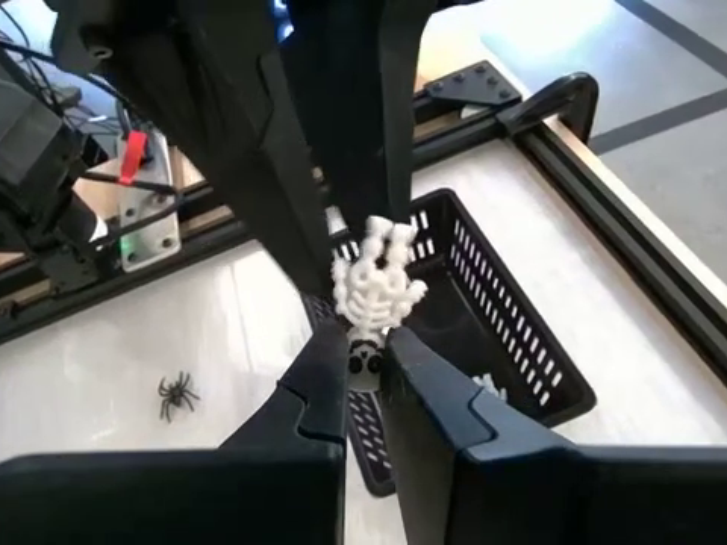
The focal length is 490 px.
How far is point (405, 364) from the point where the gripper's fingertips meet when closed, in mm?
24

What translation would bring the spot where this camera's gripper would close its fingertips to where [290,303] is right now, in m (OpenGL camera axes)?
(-0.058, -0.005, -0.249)

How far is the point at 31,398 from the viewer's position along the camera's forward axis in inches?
13.99

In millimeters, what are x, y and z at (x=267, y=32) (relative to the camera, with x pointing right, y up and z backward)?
(-19, 47, -94)

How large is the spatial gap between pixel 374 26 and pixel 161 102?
0.169 ft

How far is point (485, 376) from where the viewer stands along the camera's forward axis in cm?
28.8

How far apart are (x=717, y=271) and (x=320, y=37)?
53.89 inches

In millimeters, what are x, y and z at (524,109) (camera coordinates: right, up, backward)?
(121, 123, -380)

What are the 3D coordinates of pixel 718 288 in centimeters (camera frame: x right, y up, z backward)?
(20.4, -0.9, -29.4)

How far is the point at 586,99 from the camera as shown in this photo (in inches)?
15.58

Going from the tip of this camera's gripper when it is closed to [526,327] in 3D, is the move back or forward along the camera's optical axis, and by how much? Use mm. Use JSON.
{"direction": "forward", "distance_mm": 156}

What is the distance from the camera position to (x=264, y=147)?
0.095 m

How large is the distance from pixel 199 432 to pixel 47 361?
0.157 meters

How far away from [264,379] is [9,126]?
0.225m

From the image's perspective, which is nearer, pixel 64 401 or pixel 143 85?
pixel 143 85

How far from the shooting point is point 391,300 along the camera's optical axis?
101mm

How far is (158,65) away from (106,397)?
1.008 ft

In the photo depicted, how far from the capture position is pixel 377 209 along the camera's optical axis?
4.74 inches

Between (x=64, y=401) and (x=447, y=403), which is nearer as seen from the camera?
(x=447, y=403)

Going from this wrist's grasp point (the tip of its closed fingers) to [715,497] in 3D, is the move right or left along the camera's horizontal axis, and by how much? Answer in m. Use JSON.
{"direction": "right", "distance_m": 0.022}

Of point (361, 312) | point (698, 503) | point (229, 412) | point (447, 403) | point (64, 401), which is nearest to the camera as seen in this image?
point (698, 503)

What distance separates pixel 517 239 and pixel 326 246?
270 mm

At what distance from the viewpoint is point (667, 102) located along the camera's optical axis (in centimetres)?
155.2

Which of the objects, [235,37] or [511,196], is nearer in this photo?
[235,37]

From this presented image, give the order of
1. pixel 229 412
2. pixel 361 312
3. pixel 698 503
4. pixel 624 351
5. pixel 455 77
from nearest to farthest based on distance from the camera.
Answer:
pixel 698 503
pixel 361 312
pixel 624 351
pixel 229 412
pixel 455 77

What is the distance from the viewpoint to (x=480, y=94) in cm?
41.2

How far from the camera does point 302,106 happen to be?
0.136 metres
